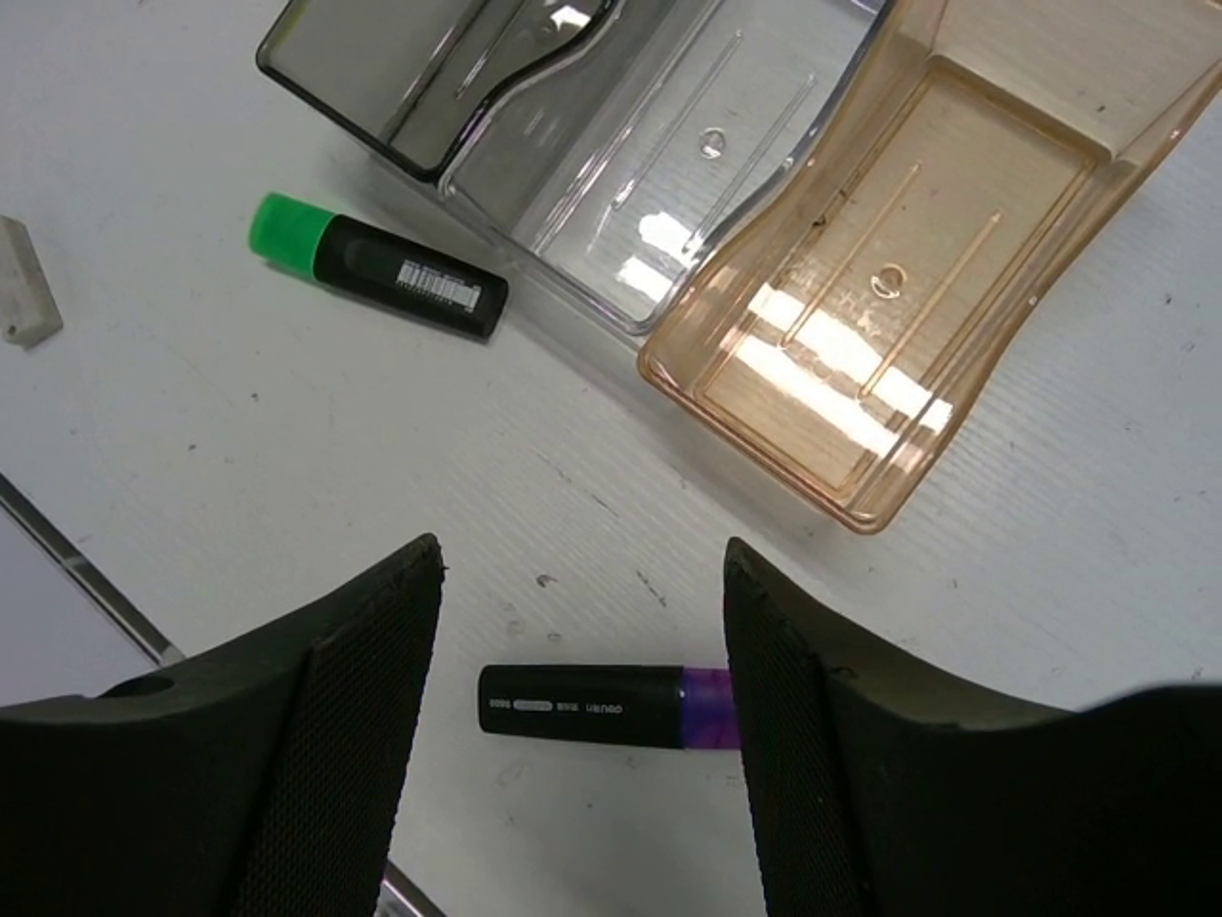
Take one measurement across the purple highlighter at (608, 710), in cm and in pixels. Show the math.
Physical span ~ 2.7 cm
Edges: (608, 743), (610, 665)
Span in pixels = sqrt((610 - 608)**2 + (743 - 665)**2) = 78 px
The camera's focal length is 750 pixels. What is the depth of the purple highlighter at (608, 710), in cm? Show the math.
Depth = focal length * physical span / span in pixels = 750 * 2.7 / 78 = 26.0 cm
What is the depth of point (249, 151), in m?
0.310
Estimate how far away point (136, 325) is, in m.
0.315
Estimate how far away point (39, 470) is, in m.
0.321
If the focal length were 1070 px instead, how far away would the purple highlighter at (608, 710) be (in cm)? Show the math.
Depth = focal length * physical span / span in pixels = 1070 * 2.7 / 78 = 37.0 cm
